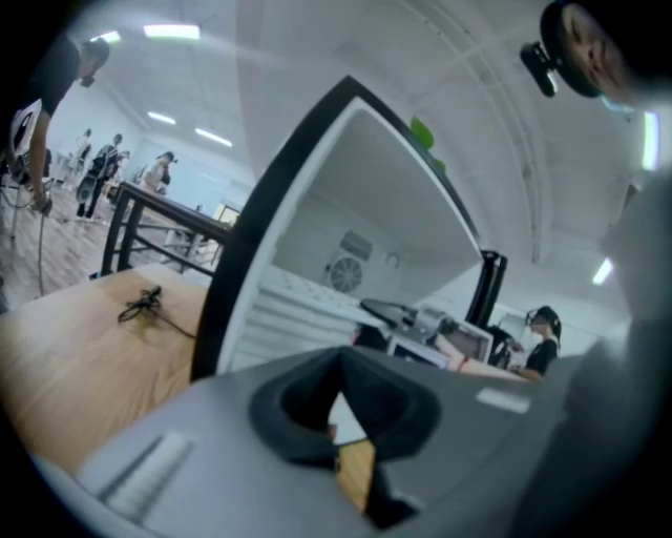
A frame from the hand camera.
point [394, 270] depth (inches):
16.4
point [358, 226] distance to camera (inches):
13.6
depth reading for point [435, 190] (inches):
6.7
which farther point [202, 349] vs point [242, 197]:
point [242, 197]
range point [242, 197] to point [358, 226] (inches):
167.1
